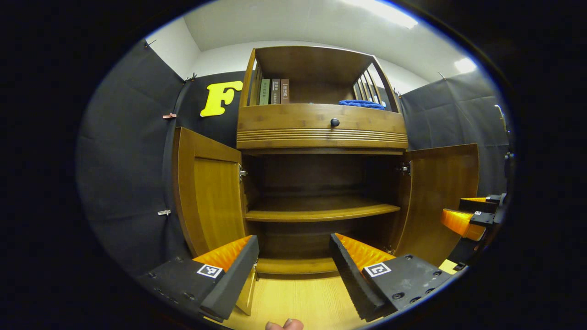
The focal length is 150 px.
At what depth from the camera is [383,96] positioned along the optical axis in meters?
1.084

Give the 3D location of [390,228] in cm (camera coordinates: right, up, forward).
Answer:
(40.5, -28.9, 45.8)

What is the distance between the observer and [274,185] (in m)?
0.814

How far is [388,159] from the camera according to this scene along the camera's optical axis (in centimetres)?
52.7

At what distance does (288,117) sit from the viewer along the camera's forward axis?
0.413m

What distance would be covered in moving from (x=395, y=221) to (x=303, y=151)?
0.476m

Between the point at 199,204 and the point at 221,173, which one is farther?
the point at 221,173

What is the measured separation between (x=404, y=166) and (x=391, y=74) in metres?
1.604

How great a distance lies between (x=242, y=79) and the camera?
0.870 m

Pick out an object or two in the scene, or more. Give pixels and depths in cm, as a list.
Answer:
- wooden shoe cabinet [321,130]: 41.1 cm
- folded blue cloth [362,103]: 49.9 cm
- bare shelf [321,211]: 49.6 cm

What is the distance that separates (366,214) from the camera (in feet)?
1.393

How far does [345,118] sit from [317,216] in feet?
1.176

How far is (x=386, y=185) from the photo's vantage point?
1.788 ft

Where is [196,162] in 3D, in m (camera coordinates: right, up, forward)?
(-0.132, 0.008, 0.170)

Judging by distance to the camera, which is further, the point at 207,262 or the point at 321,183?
the point at 321,183

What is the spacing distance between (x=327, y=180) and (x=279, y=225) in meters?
0.414

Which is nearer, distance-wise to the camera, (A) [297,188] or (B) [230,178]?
(B) [230,178]

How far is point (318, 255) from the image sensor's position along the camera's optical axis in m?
0.566
